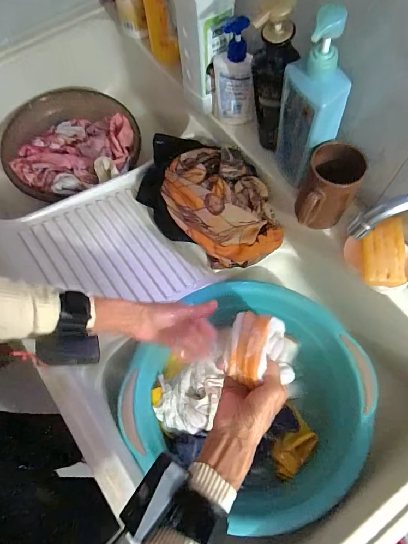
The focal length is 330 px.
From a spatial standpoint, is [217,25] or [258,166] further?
[258,166]

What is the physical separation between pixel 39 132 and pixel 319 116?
0.728 metres

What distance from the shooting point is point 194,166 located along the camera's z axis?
62.5cm

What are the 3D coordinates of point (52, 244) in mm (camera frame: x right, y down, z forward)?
(-280, -43, 626)

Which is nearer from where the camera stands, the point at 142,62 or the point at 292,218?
the point at 292,218

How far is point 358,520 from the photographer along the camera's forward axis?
0.402 m

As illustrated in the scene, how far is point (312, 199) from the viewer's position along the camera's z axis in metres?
0.490

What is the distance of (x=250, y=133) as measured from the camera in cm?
69.5

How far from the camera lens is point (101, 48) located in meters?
0.856

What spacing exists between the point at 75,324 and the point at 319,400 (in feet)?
1.453

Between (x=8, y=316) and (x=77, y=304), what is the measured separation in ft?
0.246

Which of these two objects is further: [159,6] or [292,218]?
[159,6]

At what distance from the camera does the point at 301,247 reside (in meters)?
0.659

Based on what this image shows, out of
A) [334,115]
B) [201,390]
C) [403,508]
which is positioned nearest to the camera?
[403,508]

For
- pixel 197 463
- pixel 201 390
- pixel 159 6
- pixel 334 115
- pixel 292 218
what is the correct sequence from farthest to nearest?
pixel 159 6
pixel 292 218
pixel 201 390
pixel 334 115
pixel 197 463

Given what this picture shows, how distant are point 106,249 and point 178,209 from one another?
15.5 cm

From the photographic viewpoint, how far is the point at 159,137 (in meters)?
0.733

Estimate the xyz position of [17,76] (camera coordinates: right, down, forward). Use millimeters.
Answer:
(-430, -441, 825)

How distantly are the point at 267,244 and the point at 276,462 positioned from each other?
1.288 ft

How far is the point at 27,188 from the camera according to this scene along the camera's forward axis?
75.4cm

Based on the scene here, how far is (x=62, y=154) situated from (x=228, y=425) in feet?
2.398

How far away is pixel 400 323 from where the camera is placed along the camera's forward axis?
0.530 m

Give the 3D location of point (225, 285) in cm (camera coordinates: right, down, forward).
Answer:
(4.0, 3.1, 60.8)
